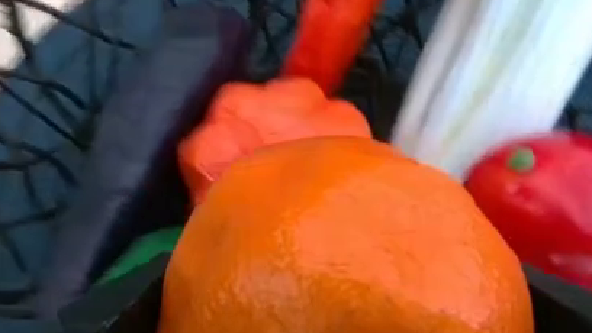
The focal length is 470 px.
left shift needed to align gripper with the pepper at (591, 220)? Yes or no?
no
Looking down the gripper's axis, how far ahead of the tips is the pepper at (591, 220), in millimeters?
19
